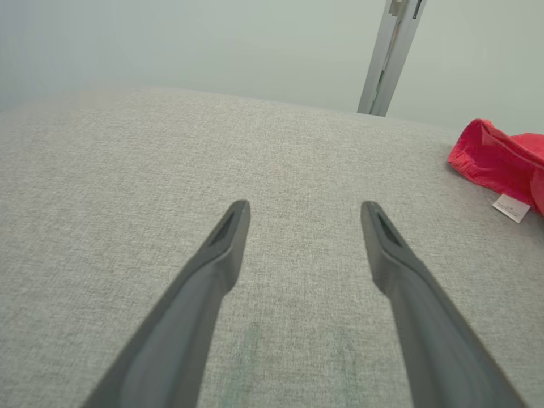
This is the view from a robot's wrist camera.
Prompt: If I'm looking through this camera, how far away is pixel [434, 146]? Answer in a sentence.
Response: From where the picture was taken, pixel [434, 146] is about 31.0 cm away.

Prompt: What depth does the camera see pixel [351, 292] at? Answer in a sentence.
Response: Pixel [351, 292] appears at a camera distance of 16.9 cm.

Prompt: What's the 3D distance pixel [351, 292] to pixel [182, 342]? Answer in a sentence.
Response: A string stretched from pixel [351, 292] to pixel [182, 342] would measure 12.8 cm.

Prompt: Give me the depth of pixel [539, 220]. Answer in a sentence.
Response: The range from the camera to pixel [539, 220] is 22.2 cm.

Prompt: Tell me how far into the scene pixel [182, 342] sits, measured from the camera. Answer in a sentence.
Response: Pixel [182, 342] is at a depth of 6.4 cm.

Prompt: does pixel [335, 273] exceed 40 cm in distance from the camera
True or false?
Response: False.

